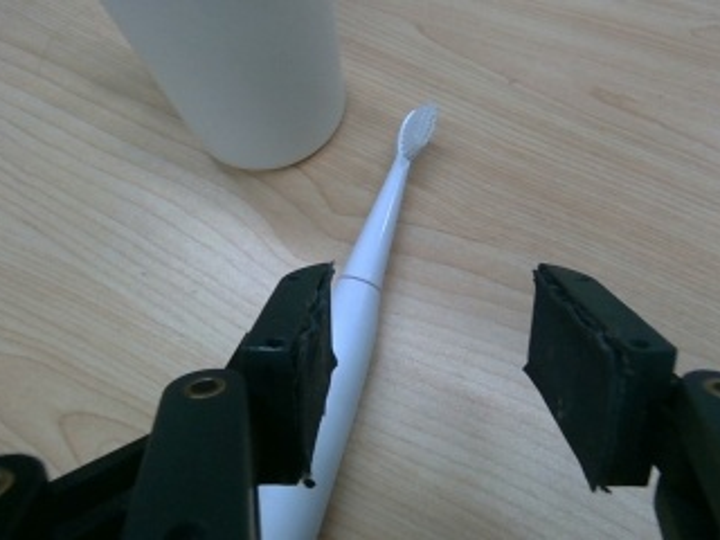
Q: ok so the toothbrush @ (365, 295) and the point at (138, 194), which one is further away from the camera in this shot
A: point at (138, 194)
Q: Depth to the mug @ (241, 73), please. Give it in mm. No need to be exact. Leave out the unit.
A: 165
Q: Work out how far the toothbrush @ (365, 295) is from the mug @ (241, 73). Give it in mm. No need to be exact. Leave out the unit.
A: 85
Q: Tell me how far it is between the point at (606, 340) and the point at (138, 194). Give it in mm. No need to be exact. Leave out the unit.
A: 203
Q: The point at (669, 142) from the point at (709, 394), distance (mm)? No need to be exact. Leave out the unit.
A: 173
